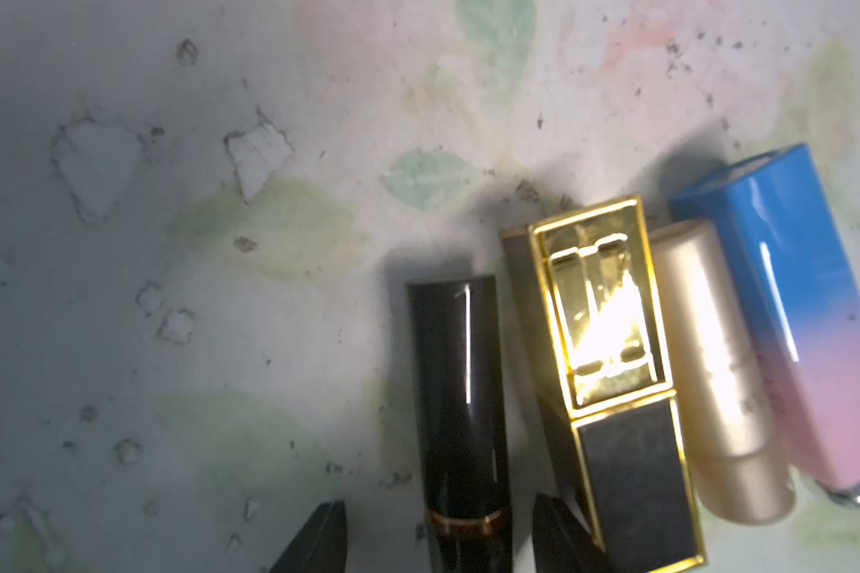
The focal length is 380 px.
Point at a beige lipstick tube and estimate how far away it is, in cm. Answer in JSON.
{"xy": [727, 419], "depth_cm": 8.1}
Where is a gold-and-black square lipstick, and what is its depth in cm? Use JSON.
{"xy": [579, 257], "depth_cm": 7.2}
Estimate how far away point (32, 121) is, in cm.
8.3
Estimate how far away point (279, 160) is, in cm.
8.6
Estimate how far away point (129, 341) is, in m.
0.088
